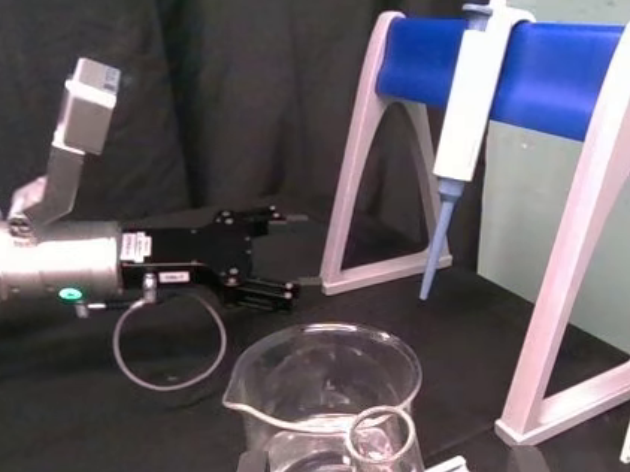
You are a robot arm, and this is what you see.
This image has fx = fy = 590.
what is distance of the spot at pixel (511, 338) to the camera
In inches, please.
21.0 in
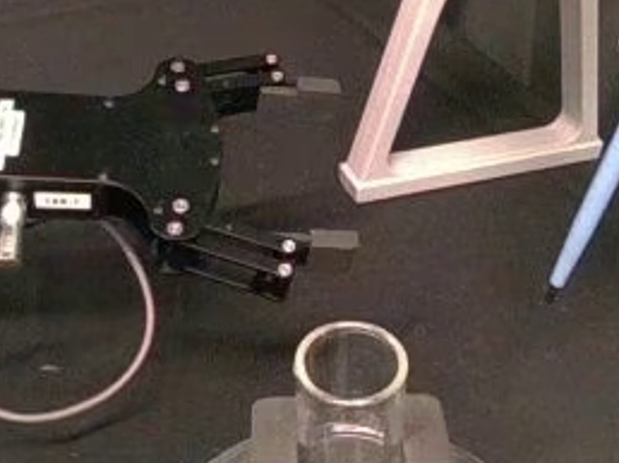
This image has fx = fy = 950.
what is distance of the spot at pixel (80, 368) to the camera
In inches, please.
16.5 in
